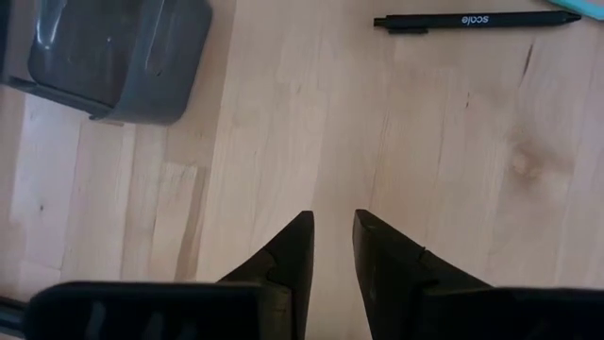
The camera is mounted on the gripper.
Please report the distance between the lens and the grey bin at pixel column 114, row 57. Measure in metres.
0.282 meters from the camera.
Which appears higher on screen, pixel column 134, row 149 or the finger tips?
Pixel column 134, row 149 is higher in the image.
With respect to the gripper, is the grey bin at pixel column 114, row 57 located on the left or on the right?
I'd say left.
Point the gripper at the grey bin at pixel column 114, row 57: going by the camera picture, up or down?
Up, in its own frame.
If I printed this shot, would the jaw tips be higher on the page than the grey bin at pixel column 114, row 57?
No.
